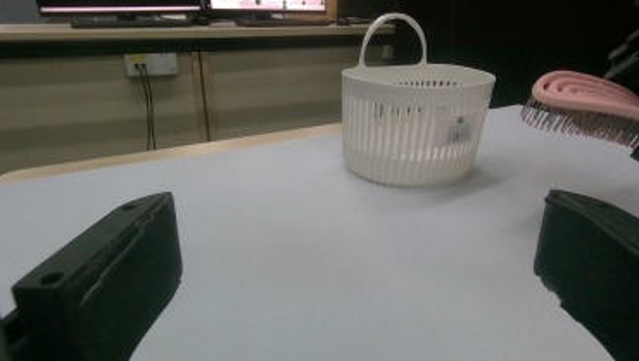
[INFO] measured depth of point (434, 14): 4 ft
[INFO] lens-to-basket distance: 1 ft
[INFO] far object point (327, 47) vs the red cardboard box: no red cardboard box visible
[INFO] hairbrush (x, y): (591, 104)
